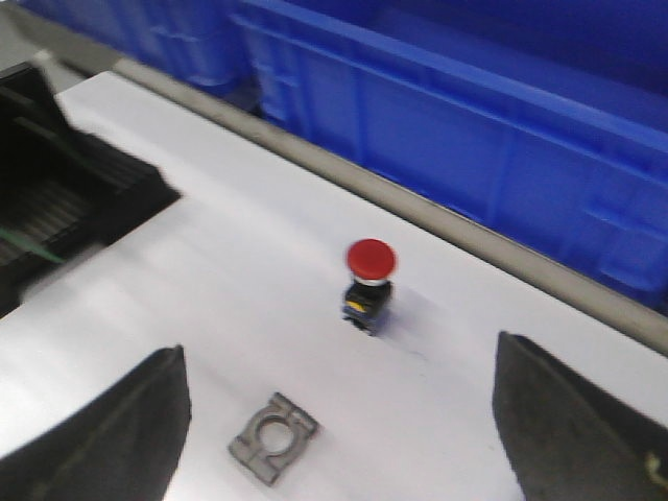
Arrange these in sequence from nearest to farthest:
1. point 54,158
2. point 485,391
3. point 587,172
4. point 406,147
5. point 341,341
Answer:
1. point 587,172
2. point 485,391
3. point 341,341
4. point 406,147
5. point 54,158

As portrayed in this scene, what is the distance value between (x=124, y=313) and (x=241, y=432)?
0.482 feet

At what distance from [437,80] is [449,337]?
203 millimetres

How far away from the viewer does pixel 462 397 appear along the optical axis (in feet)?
1.269

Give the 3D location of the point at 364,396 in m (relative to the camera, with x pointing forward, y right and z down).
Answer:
(0.385, 0.025, 0.118)

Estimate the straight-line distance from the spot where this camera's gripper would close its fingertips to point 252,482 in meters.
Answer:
0.265

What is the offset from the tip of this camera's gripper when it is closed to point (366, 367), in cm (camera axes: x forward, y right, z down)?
(28.4, 2.5, 6.9)

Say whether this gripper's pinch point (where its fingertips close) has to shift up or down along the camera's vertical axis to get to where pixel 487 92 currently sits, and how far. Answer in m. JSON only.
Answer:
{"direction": "up", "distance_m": 0.135}

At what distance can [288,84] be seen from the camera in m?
0.494

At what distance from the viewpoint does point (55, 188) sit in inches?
19.11

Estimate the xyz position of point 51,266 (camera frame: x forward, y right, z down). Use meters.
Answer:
(0.447, -0.241, 0.024)

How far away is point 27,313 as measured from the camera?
42.8 cm

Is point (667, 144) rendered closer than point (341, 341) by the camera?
Yes

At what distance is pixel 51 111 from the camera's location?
21.28 inches

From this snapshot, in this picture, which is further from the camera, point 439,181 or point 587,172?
point 439,181

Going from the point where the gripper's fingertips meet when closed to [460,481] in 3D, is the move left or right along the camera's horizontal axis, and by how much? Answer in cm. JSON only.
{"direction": "right", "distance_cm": 8.4}

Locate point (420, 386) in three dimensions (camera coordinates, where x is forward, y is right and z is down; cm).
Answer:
(39.2, 6.8, 11.2)

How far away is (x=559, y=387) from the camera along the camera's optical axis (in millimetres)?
88

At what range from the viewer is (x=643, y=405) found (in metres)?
0.387

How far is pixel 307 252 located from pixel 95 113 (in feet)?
1.121

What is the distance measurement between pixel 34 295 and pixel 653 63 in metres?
0.668

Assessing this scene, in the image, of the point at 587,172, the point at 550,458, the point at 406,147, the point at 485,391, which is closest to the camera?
the point at 550,458

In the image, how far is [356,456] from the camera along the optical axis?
0.356m

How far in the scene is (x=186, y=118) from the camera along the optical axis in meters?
0.623

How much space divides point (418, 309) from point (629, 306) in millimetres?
165

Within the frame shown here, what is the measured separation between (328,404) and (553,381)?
308 millimetres

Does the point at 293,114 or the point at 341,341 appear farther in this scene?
the point at 293,114
